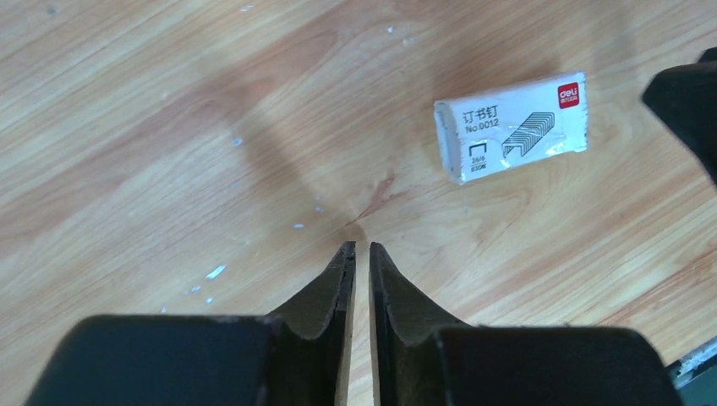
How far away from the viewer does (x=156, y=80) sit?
122 millimetres

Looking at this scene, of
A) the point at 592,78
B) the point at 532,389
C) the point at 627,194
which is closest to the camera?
the point at 532,389

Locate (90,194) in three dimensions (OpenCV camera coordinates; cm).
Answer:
(-9.8, -0.4, 12.9)

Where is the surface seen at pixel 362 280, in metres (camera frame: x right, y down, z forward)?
(-0.001, 0.033, 0.164)

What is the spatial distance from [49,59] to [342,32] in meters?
0.094

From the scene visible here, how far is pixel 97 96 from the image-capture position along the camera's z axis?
0.120m

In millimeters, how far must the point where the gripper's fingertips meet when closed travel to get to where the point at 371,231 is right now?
11

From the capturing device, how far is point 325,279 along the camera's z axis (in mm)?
102

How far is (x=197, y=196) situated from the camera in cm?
13.7

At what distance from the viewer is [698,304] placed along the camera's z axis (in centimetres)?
21.8

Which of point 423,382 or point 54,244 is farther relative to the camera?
point 54,244

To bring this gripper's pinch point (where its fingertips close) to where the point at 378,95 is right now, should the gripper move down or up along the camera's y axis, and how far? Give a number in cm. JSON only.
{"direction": "up", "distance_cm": 6.0}

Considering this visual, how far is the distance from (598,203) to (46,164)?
0.756 feet

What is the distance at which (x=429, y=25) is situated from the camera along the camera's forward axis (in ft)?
0.444

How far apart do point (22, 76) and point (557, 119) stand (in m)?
0.182

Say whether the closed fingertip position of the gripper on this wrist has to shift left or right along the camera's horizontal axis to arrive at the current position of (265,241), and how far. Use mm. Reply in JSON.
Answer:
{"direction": "left", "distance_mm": 39}

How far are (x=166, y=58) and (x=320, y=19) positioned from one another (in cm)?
5.3

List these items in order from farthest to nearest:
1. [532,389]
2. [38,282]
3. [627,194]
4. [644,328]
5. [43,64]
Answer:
[644,328] → [627,194] → [38,282] → [43,64] → [532,389]

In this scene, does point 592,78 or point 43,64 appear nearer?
point 43,64

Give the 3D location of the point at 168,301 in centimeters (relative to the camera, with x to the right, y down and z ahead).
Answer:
(-8.0, 3.9, 14.8)

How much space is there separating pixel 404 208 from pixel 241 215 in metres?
0.067

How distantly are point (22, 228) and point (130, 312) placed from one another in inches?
1.87

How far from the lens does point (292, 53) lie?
5.06 inches

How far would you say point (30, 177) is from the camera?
12.3 cm

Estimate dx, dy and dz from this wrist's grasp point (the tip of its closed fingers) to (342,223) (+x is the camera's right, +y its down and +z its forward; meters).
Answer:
(-0.008, -0.010, 0.004)

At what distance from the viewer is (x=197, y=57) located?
0.123 m

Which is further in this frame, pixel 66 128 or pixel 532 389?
pixel 66 128
